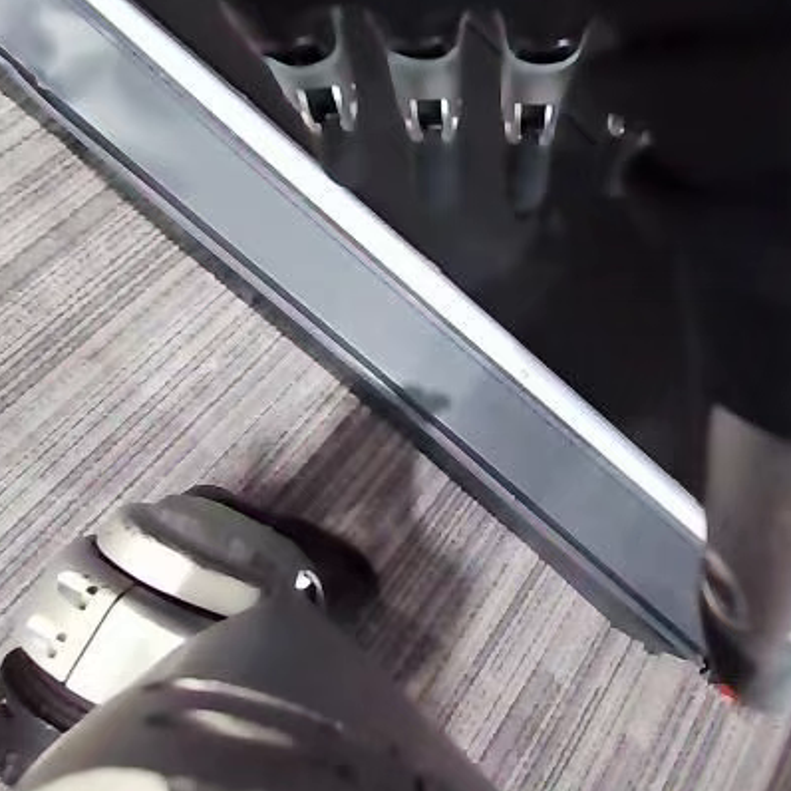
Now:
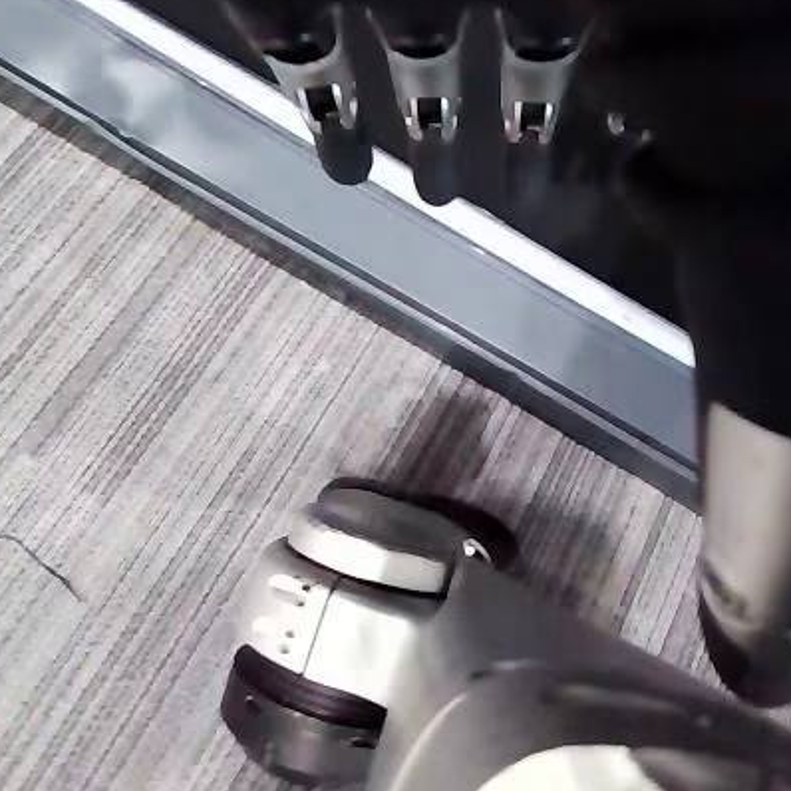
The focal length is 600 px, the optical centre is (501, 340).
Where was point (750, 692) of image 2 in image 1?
on the gripper
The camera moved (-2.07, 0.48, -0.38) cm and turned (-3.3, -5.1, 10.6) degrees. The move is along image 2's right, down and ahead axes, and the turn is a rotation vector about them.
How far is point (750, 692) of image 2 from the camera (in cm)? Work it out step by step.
In image 1: it moves with the camera, so can't triangulate
Depth by eye ~ 9.7 cm
